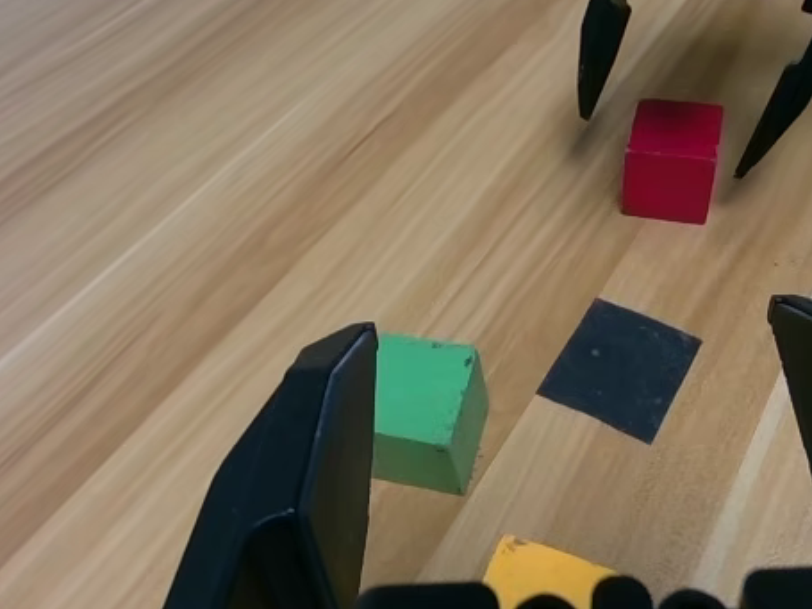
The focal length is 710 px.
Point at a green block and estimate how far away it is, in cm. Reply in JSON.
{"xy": [430, 408], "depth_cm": 23.7}
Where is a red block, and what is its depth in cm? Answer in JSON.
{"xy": [673, 145], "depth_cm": 31.3}
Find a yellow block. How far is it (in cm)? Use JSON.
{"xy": [527, 568], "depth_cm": 20.6}
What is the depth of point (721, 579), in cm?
23.0
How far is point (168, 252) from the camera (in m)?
0.35
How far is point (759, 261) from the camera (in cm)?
31.4
